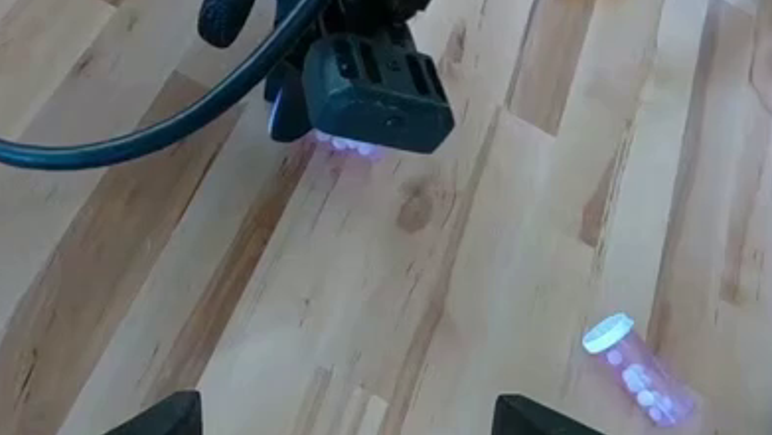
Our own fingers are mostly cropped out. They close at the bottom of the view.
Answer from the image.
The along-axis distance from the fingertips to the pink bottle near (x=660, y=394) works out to 0.22 m.
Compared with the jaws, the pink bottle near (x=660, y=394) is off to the right.
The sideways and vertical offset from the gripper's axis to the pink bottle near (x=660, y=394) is 0.18 m right and 0.10 m down.
